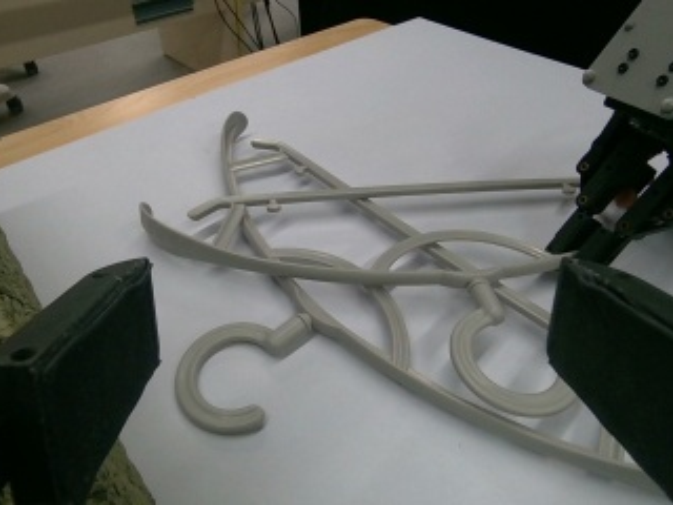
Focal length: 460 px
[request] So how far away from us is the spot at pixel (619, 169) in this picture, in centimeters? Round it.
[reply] 29 cm
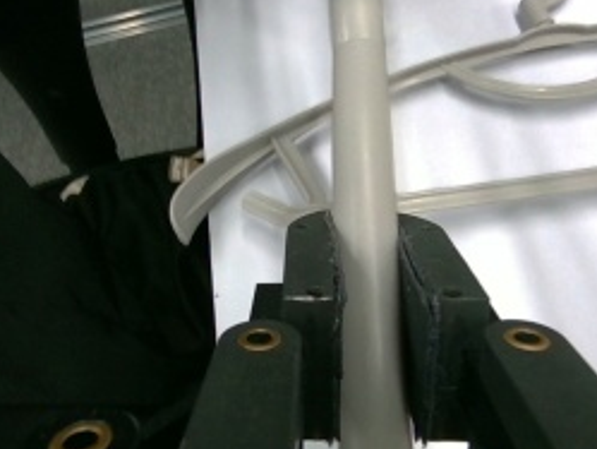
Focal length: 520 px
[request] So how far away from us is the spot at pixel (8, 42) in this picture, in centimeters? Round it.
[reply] 44 cm
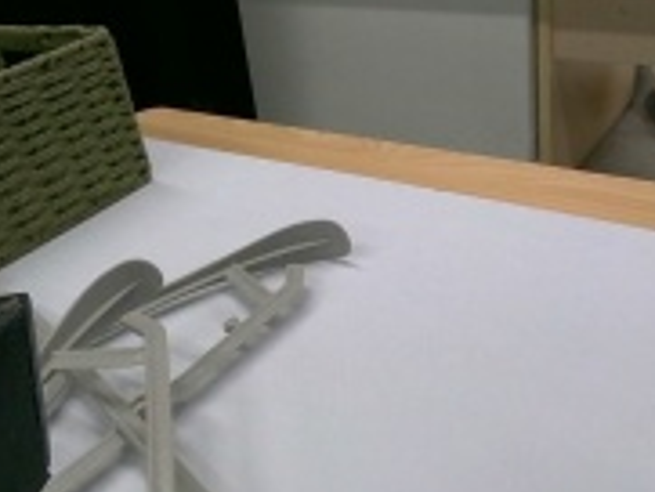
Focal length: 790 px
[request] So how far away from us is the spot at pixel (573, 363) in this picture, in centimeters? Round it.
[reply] 37 cm
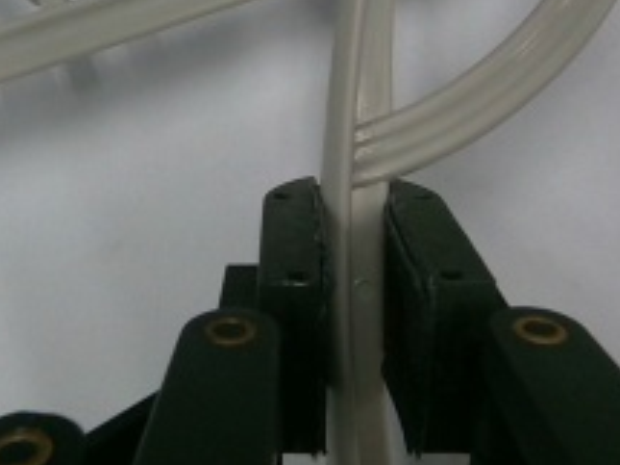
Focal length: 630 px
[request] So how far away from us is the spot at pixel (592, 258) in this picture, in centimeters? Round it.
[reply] 11 cm
